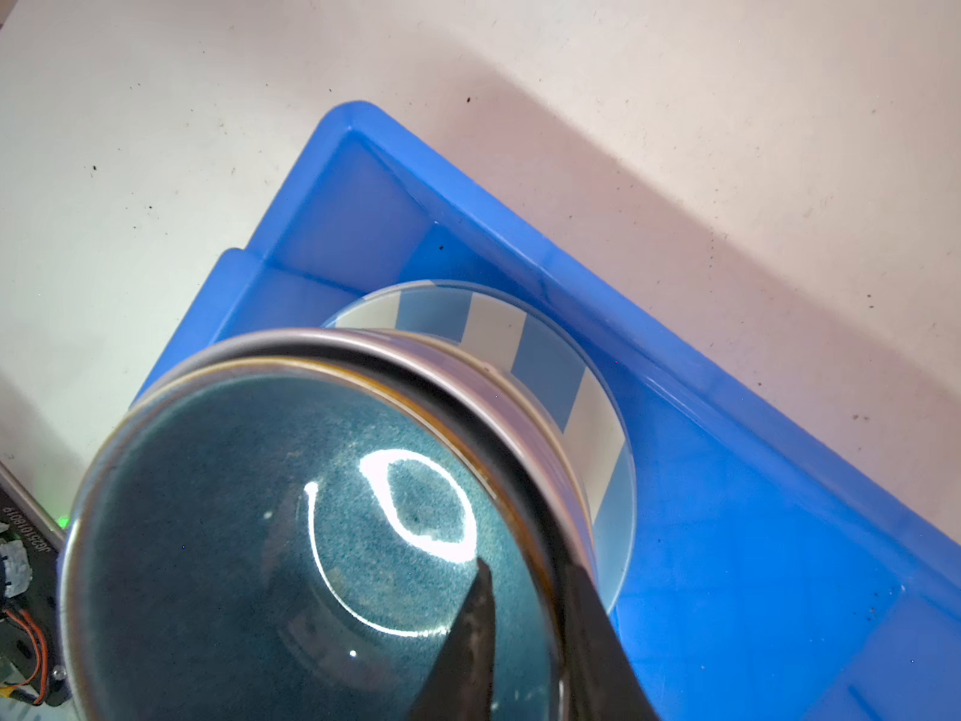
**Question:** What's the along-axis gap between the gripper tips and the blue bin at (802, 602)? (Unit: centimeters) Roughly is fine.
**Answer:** 8 cm.

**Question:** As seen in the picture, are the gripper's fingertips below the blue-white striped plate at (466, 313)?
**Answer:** Yes.

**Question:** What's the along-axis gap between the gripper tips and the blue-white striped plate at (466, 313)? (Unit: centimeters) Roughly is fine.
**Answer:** 13 cm.

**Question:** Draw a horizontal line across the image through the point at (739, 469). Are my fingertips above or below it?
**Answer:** Below.

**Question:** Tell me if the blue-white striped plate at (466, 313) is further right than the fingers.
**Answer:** No.

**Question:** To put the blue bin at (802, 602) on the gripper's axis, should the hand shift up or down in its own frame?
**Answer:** Down.

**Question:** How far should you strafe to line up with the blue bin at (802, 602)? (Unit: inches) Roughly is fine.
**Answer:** 6 in to the right.

